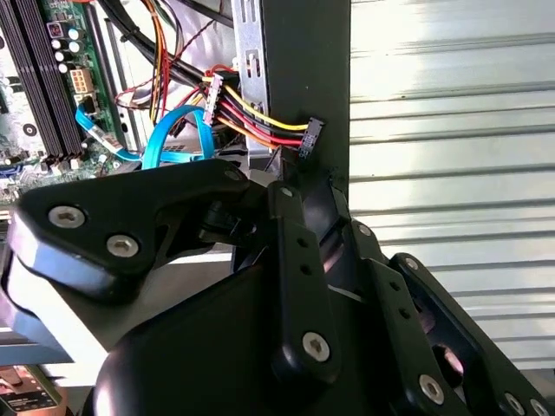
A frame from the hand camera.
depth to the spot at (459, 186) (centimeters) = 37.1
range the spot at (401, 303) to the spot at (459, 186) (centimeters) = 33.1
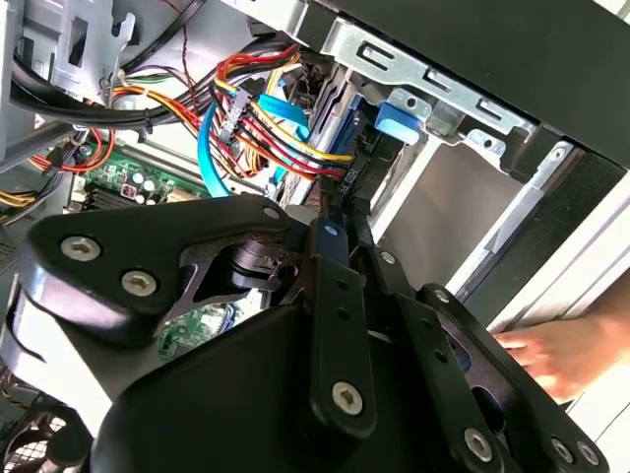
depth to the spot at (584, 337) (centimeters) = 39.0
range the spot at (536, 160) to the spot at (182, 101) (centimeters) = 20.8
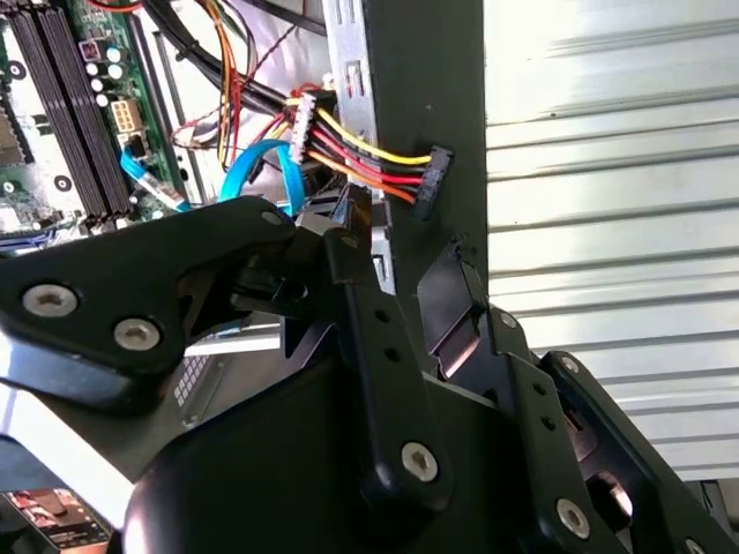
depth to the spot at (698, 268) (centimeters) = 37.6
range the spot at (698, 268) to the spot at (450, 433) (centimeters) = 39.4
